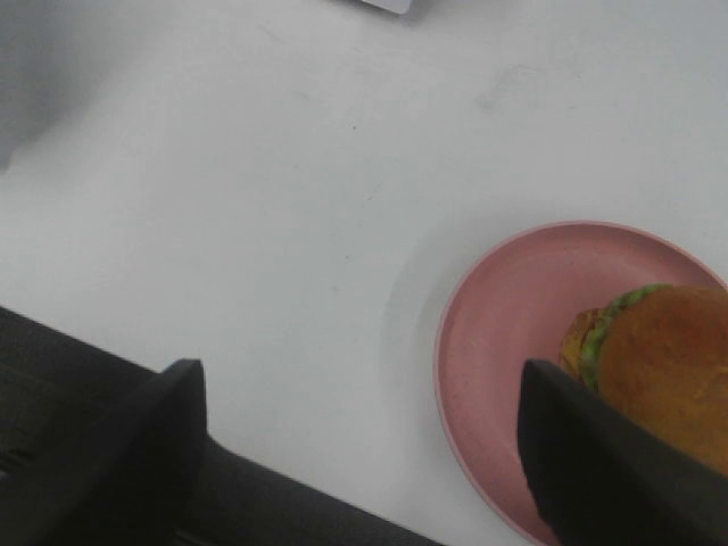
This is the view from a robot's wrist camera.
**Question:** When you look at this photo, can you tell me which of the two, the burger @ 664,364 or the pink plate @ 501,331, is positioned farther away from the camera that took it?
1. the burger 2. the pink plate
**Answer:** 2

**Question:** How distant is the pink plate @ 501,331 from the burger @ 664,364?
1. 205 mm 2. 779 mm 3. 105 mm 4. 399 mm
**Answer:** 3

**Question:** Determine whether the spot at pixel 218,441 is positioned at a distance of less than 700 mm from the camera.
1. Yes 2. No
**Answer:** 1

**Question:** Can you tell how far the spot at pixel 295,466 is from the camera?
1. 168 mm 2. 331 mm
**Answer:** 2

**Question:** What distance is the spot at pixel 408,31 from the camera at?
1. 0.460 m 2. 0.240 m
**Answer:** 1

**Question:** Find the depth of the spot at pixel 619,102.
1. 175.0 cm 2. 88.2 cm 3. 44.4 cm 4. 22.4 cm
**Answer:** 3

